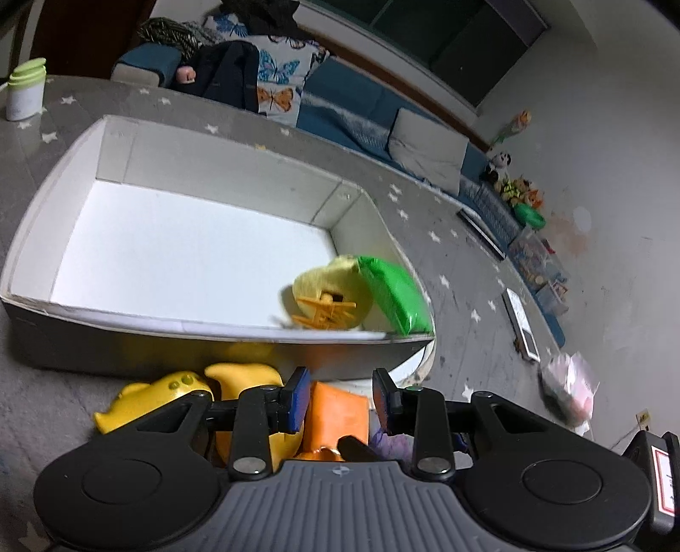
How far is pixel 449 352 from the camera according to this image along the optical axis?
1.180ft

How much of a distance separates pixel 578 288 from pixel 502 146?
143.2 centimetres

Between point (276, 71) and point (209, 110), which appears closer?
point (209, 110)

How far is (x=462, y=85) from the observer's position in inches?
93.76

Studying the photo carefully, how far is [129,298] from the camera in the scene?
0.187 meters

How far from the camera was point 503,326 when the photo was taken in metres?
0.493

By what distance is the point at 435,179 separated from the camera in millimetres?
1944

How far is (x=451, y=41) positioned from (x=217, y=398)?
3.160 metres

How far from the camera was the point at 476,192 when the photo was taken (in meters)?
2.292

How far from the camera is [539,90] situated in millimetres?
1958

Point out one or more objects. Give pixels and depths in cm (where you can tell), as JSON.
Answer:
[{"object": "green lid", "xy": [29, 69]}, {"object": "remote", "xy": [520, 325], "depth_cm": 50.3}, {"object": "pink bag", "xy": [569, 388], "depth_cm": 39.7}, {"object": "green packet", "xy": [392, 295], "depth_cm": 21.3}, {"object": "orange packet", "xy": [337, 409], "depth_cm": 20.0}, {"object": "white open box", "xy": [191, 240], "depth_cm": 24.8}]

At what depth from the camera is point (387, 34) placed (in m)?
1.931

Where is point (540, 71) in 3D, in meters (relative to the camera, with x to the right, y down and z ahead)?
(1.841, -2.117, 1.912)

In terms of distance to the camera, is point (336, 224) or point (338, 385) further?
point (336, 224)

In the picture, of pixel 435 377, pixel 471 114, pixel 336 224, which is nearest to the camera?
pixel 435 377

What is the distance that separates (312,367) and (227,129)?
0.391 m

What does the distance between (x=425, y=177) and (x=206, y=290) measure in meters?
1.965

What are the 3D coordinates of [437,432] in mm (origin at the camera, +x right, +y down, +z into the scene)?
(25, 34, 74)
